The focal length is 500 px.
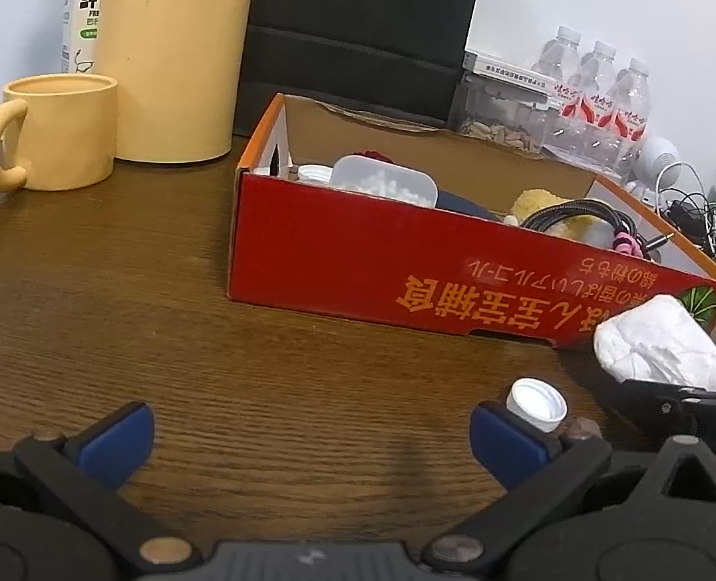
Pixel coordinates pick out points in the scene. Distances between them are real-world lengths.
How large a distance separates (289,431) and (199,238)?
0.533ft

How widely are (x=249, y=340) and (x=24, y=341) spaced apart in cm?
10.7

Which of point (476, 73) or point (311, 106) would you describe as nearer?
point (311, 106)

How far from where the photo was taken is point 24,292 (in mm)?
214

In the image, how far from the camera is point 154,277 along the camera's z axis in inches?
10.03

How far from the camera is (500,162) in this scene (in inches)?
17.69

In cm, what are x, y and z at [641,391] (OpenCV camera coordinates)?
(13.7, 4.8, 20.7)

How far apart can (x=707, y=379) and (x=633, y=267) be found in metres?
0.077

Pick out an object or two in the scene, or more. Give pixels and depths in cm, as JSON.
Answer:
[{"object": "white bottle cap", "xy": [537, 403], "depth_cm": 21.9}, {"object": "yellow thermos jug", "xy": [178, 20], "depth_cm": 33.9}, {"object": "yellow mug", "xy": [58, 133], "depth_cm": 29.4}, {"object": "black paper bag", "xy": [364, 6], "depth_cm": 47.4}, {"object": "red cardboard box", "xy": [384, 279], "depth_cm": 24.7}]

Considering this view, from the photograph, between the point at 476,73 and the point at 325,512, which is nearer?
the point at 325,512

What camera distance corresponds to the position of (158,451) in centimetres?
16.1

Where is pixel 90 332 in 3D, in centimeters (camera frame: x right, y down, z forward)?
(-12.3, 2.0, 20.4)

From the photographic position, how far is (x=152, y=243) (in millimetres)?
283

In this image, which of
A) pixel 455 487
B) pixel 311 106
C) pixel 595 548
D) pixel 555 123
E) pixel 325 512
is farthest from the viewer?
pixel 555 123

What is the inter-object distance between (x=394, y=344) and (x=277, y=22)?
0.405 metres

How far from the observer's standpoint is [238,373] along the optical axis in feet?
0.679

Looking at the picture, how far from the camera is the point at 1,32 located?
20.49 inches

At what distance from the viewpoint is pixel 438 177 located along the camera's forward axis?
45.5cm
